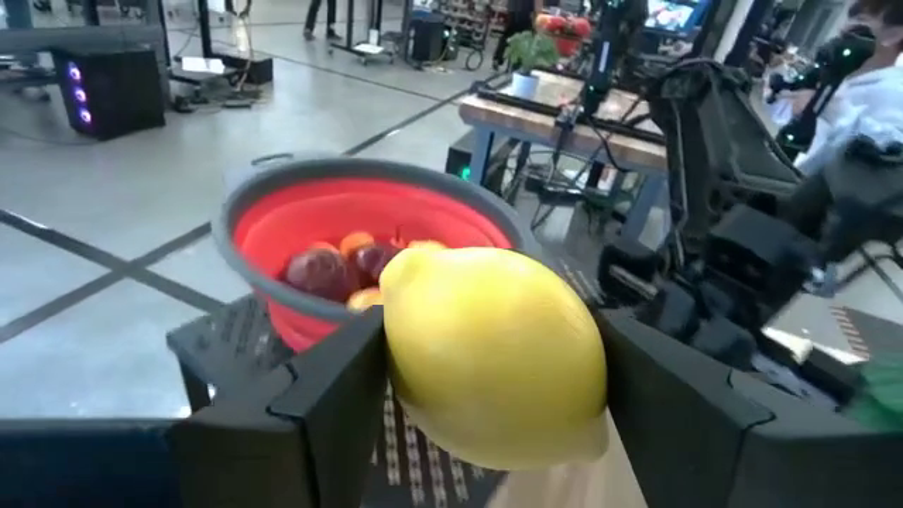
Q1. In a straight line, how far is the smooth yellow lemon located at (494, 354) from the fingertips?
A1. I estimate 2.8 centimeters.

